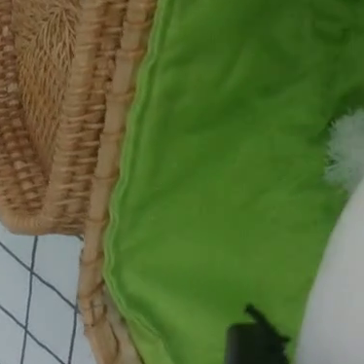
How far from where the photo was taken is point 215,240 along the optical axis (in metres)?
0.274

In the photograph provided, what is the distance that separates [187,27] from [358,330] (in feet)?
0.462

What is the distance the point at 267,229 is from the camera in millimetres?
280

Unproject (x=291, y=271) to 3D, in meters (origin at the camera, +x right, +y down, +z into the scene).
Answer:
(0.035, 0.029, 0.281)

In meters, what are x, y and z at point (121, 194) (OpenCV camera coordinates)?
(-0.017, 0.003, 0.244)

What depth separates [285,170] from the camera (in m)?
0.278

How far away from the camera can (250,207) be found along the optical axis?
277 millimetres

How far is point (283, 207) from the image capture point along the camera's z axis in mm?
280

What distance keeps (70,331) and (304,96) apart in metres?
0.281

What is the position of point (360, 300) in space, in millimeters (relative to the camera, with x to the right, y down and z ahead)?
(18, 12, 91)

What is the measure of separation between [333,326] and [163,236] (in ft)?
0.571

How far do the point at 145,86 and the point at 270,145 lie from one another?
62 millimetres

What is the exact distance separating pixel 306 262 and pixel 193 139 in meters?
0.060

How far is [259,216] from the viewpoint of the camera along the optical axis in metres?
0.278

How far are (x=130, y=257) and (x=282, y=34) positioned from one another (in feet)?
0.260

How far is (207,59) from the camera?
0.235 m

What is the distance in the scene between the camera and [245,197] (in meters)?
0.275

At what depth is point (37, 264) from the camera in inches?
19.99
